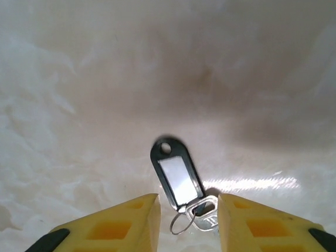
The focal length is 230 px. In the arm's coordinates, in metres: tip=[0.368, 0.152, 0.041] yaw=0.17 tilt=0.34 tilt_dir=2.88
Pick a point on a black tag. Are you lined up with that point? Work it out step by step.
Black tag: pixel (179, 177)
Where the gripper would land: (207, 165)
Error right in the picture: about -0.016 m
Error up in the picture: about -0.009 m
Picture right, in the arm's axes = (cos(yaw), sin(yaw)) = (cos(0.17), sin(0.17)) = (0.986, 0.169)
Picture up, in the arm's axes = (-sin(yaw), cos(yaw)) = (-0.169, 0.986)
Move = error right * picture right + error up * picture up = -0.016 * (0.986, 0.169) + (-0.009) * (-0.169, 0.986) = (-0.014, -0.012) m
Goal = tip + move = (0.368, 0.152) + (-0.014, -0.012) = (0.354, 0.140) m
Length of the move = sqrt((-0.014)^2 + (-0.012)^2) = 0.018 m
Lined up (within 0.02 m)? 0.018 < 0.02, so yes
